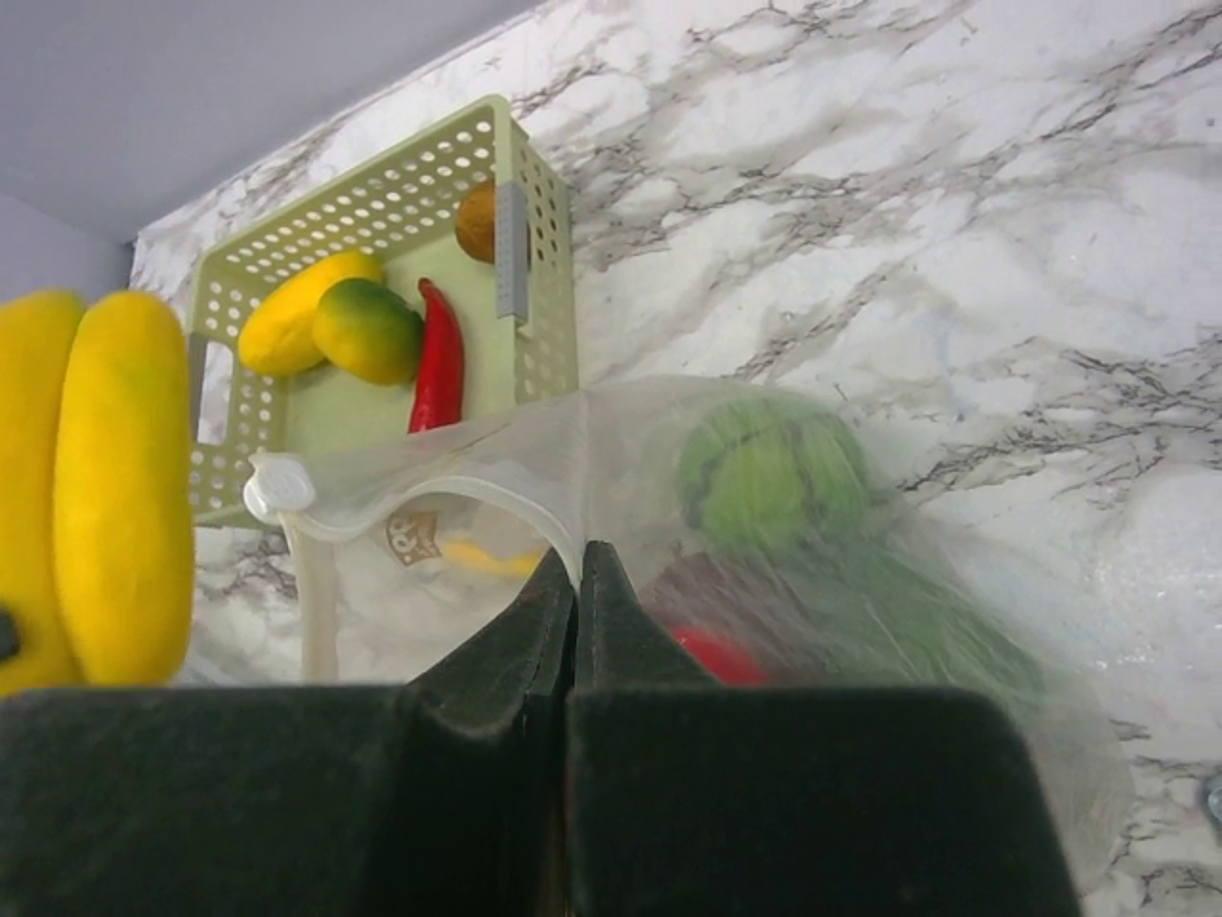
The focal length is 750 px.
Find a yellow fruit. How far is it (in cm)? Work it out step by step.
Pixel: (287, 316)
Opposite edges: (261, 373), (350, 251)
Apparent span = sqrt((350 - 261)^2 + (373 - 251)^2) = 151 px
Real span: about 11.1 cm
Distance from the camera = focal length * real span / apparent span = 750 * 11.1 / 151 = 55.1 cm
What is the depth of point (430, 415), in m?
0.464
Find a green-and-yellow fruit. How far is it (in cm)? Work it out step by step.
Pixel: (367, 329)
Opposite edges: (320, 306), (420, 356)
Apparent span = sqrt((420 - 320)^2 + (356 - 306)^2) = 112 px
Real span: about 6.9 cm
Distance from the camera = focal length * real span / apparent span = 750 * 6.9 / 112 = 46.2 cm
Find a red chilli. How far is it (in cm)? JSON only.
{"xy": [440, 360], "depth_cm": 47.5}
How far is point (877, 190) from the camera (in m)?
0.382
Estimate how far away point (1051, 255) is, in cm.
33.3
